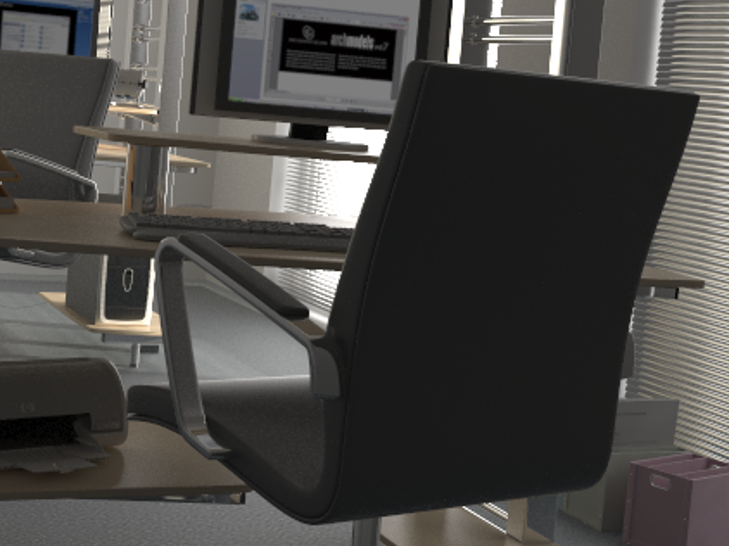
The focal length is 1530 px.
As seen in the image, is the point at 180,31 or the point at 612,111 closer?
the point at 612,111

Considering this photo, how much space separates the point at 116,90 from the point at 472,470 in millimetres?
3806

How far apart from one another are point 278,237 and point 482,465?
27.7 inches

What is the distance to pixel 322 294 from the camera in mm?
6470

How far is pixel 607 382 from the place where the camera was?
2.17 m

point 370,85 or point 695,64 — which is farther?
point 695,64

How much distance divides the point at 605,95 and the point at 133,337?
3.59m

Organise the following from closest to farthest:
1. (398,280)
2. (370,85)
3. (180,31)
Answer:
(398,280), (370,85), (180,31)

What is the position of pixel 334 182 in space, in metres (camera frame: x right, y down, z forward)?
(-0.13, -0.40, 6.72)

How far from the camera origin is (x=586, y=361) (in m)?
2.13

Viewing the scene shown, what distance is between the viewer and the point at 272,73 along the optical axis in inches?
121

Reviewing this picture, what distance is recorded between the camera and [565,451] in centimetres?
214

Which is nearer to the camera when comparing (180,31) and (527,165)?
(527,165)

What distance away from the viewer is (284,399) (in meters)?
2.27

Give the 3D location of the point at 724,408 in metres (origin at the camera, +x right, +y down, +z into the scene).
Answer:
(0.94, 0.35, 3.99)

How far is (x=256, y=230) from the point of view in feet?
8.64

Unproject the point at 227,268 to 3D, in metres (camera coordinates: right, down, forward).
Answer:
(-0.18, -0.01, 2.03)

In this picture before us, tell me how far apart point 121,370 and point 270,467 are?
3.32m

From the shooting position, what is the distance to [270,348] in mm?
5998

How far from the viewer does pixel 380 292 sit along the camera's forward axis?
188cm

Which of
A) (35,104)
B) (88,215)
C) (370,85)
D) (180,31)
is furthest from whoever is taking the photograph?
(180,31)

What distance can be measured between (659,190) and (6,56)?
2914 millimetres

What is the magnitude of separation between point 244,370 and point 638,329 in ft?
5.42
